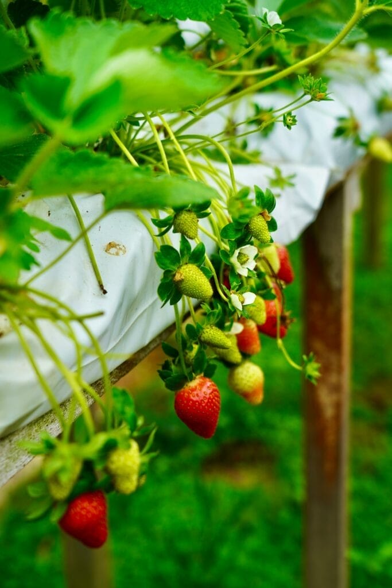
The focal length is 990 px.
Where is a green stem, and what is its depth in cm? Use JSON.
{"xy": [284, 72], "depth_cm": 65.9}
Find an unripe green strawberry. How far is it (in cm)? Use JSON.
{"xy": [124, 468], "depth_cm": 49.7}
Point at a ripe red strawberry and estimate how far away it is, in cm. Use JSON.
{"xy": [199, 406], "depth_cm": 61.8}
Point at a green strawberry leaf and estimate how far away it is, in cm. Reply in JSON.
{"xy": [117, 68], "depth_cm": 40.4}
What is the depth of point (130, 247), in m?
0.615
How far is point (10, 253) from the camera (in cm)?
43.0
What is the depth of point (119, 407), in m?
0.512
